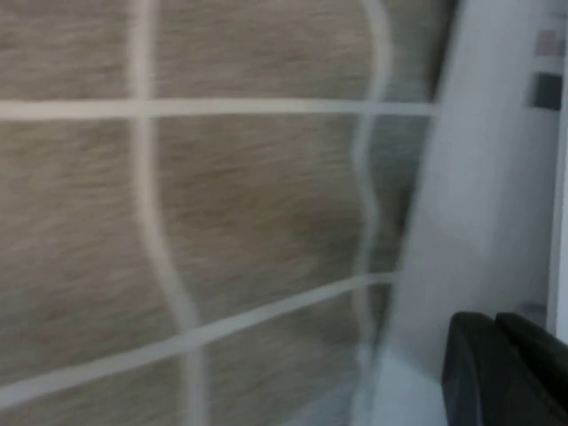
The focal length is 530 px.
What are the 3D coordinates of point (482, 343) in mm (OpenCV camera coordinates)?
(36, 22, 95)

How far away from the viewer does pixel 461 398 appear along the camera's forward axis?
101mm

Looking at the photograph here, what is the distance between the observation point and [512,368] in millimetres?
87

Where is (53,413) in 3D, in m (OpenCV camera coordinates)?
(-0.044, 0.037, 0.104)

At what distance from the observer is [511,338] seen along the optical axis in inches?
3.88

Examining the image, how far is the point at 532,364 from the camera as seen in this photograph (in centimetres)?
9.2

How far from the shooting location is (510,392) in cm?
8.0

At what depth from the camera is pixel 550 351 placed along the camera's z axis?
0.304 feet

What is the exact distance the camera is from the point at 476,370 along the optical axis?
8.9 centimetres

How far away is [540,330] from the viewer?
0.334ft

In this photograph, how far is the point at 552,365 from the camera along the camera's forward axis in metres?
0.089

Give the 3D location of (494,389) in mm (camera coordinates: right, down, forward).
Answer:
(32, 25, 81)
